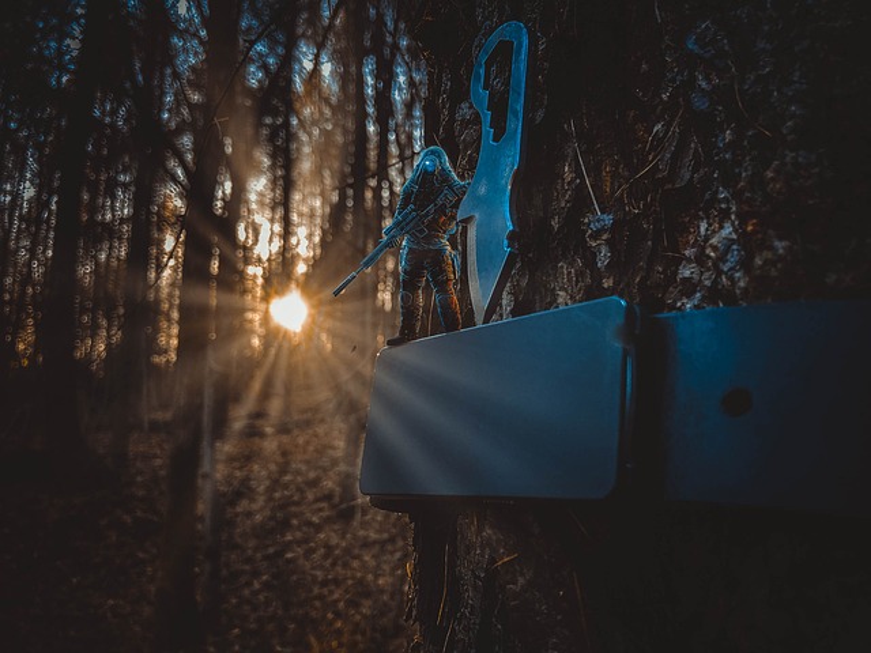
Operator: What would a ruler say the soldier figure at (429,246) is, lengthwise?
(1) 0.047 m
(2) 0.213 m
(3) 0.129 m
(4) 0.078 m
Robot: 1
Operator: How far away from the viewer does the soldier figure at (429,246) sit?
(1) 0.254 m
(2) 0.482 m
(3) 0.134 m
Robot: 3
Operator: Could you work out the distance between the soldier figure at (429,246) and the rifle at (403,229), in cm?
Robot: 0.9 cm
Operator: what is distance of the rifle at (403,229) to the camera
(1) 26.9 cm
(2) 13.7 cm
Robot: 2
